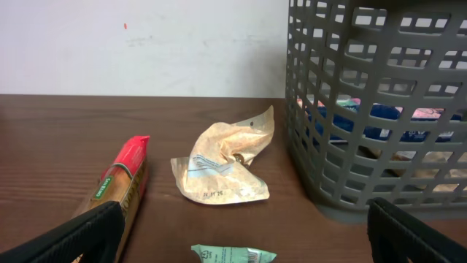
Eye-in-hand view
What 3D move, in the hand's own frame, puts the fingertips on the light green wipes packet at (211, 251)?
2.1 cm left, 12.8 cm down, 8.0 cm forward
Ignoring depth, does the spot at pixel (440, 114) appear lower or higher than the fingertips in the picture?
higher
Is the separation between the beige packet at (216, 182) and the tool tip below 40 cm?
yes
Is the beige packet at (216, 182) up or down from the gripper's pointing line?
down
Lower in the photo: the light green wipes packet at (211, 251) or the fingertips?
the light green wipes packet at (211, 251)
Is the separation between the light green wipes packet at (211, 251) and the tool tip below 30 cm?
yes
